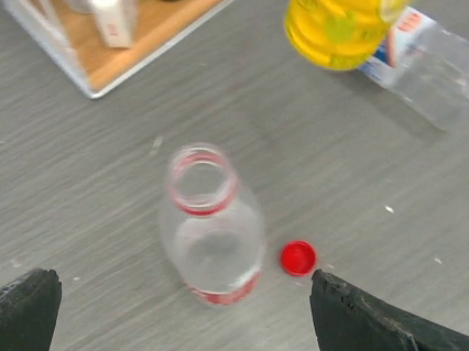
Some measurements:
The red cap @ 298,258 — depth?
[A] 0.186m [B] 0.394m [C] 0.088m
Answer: B
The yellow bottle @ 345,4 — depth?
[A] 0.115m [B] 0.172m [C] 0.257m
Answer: C
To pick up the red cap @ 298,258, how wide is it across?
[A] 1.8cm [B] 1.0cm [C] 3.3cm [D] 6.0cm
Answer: C
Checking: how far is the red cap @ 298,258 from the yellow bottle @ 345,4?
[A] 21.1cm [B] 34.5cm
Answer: A
